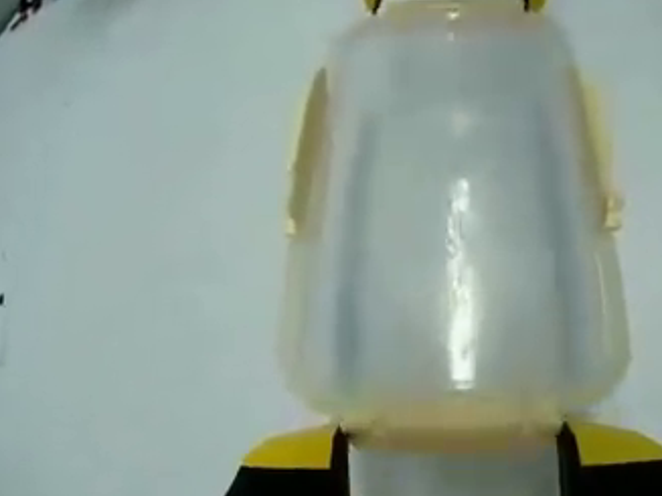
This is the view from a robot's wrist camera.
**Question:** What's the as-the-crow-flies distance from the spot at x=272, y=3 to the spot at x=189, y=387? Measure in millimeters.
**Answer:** I get 311 millimeters.

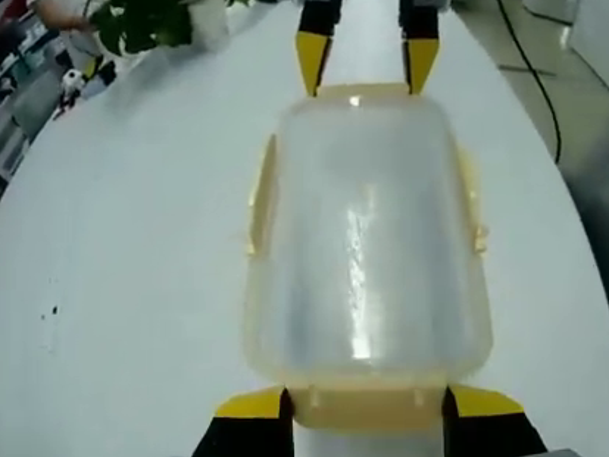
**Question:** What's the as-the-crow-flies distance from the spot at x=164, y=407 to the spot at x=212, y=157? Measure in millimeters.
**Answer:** I get 265 millimeters.

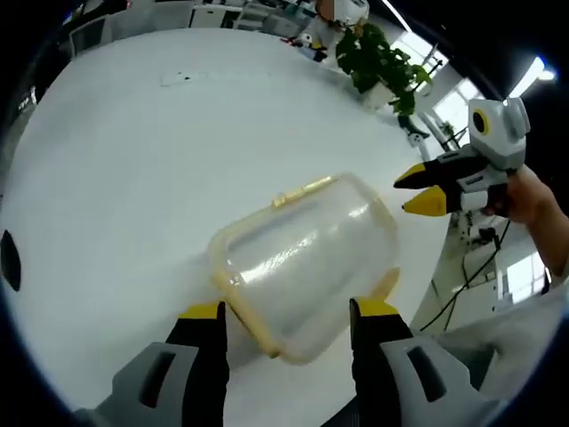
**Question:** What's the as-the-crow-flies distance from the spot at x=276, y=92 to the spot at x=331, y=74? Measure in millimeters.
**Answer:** I get 435 millimeters.

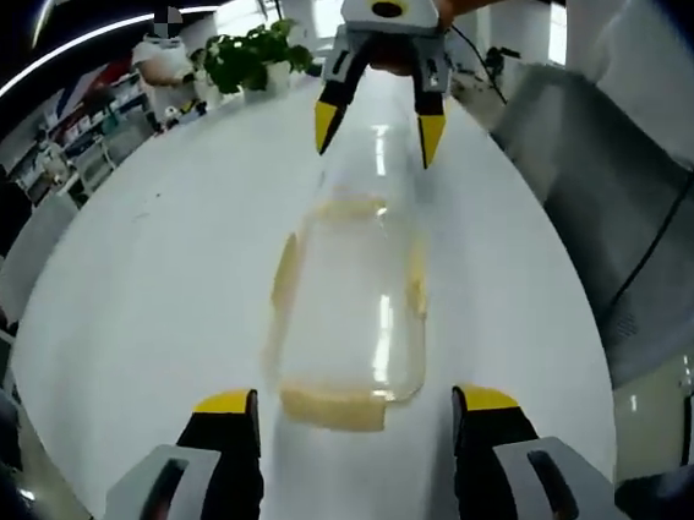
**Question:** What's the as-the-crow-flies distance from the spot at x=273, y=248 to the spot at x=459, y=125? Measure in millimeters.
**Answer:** I get 395 millimeters.

